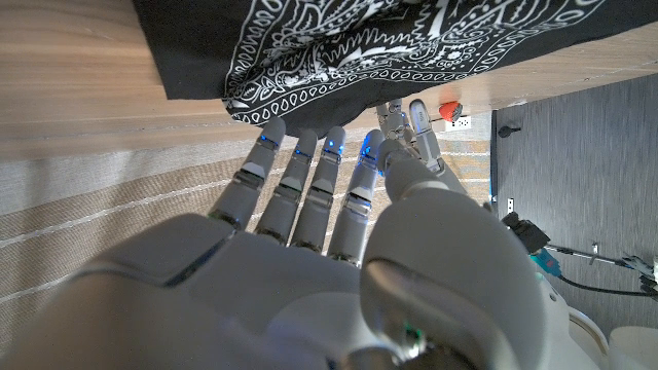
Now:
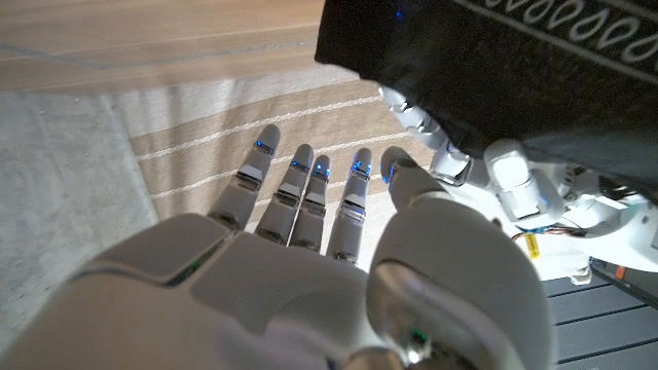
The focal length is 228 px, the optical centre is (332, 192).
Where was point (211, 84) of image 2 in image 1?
[98, 156]
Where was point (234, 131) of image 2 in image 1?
[129, 206]
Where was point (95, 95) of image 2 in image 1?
out of view
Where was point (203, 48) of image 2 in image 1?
[77, 129]
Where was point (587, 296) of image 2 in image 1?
hidden
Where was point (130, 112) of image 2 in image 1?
out of view
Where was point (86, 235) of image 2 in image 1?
out of view
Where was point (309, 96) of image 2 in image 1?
[224, 167]
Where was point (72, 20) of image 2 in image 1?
out of view
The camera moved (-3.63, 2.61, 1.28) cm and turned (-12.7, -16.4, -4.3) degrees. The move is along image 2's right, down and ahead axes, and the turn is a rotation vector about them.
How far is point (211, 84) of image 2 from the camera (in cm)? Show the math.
In image 1: (98, 156)
Lens distortion: small, but non-square pixels can throw off triangulation
Estimated depth ≈ 59.7 cm
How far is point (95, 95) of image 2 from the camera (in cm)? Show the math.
In image 1: out of view, so can't triangulate
Estimated depth ≈ 54.0 cm
